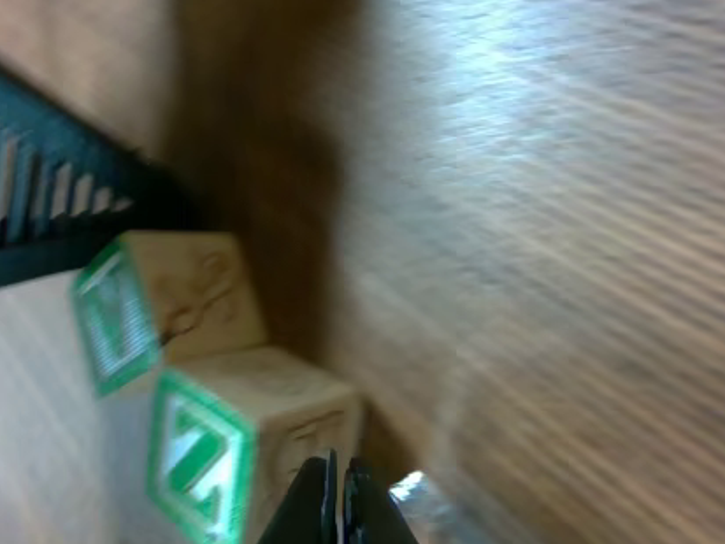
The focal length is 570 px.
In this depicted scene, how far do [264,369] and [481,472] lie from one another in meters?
0.05

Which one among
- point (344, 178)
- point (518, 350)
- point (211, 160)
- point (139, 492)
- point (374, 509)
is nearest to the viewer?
point (374, 509)

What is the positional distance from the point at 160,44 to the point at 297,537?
0.14 metres

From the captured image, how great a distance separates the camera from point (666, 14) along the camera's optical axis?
0.08 meters

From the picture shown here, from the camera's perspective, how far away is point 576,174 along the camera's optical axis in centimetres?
9.0

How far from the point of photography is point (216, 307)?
0.13 metres

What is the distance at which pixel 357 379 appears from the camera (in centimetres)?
11.8

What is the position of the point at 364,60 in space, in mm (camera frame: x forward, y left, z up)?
(114, 0, 42)

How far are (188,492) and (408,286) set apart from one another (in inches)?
2.23

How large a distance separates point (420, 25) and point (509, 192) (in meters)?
0.04

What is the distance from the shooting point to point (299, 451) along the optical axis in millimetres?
104

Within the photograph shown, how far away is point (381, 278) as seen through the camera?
0.11 m

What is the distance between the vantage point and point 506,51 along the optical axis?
0.10m

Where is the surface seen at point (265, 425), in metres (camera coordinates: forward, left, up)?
(0.097, 0.017, -0.026)

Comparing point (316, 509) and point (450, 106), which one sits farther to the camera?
point (450, 106)

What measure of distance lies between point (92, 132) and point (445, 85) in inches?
3.03

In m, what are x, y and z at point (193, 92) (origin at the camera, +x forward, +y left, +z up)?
(0.147, 0.044, 0.047)

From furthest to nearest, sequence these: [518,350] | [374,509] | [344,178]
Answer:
[344,178]
[518,350]
[374,509]

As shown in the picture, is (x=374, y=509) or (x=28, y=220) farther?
(x=28, y=220)

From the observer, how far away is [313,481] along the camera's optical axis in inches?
3.18

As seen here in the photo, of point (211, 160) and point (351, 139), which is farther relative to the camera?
point (211, 160)

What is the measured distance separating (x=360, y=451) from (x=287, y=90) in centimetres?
8.0

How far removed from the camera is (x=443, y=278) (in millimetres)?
105
